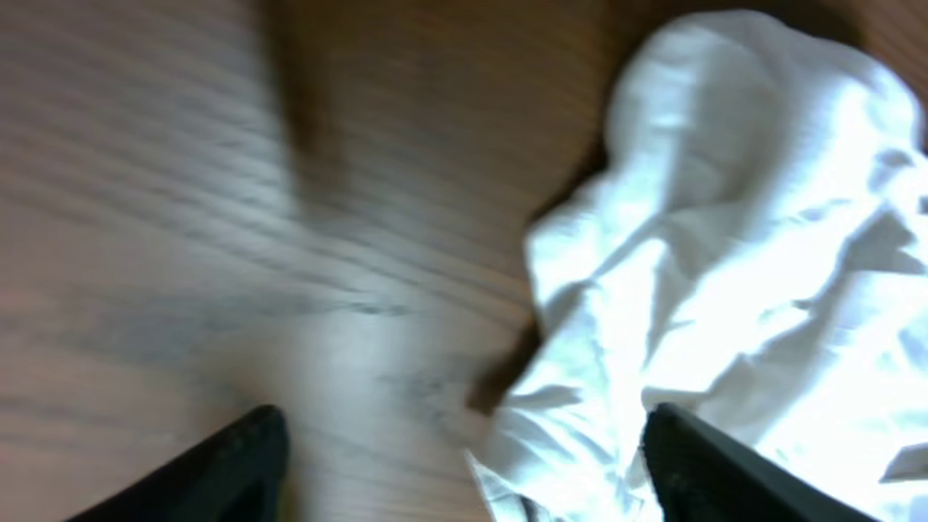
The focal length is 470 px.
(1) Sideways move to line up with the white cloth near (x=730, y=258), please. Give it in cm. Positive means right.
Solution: +7
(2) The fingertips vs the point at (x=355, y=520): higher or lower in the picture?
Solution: higher
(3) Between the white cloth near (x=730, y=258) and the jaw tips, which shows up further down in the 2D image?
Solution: the jaw tips
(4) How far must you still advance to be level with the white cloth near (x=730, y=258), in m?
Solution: 0.05
